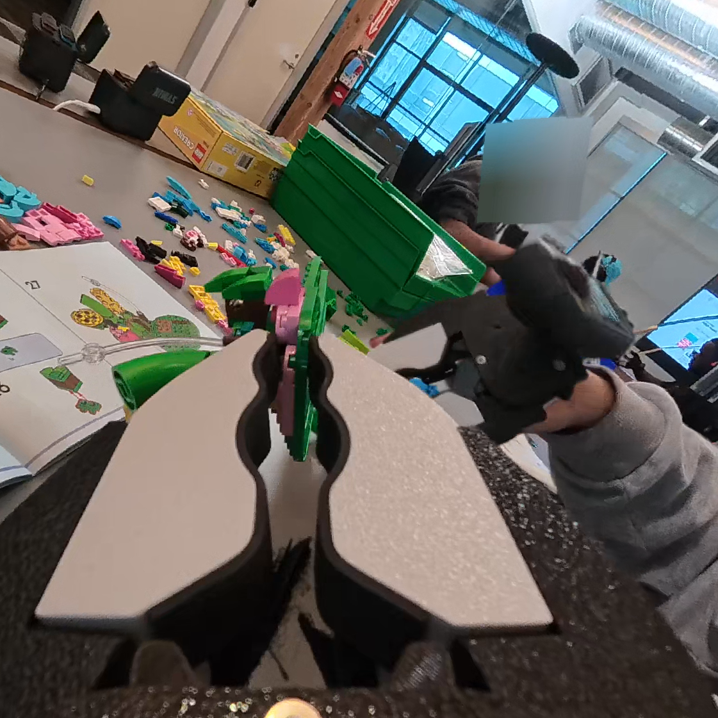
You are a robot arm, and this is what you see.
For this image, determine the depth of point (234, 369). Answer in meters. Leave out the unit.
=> 0.106
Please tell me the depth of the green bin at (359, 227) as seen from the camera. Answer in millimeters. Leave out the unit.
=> 715
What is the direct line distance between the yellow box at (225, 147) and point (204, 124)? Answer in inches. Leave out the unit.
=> 1.6
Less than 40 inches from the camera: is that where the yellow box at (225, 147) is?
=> Yes.
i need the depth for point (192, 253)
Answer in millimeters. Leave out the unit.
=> 454
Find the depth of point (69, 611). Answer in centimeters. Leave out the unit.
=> 5.8
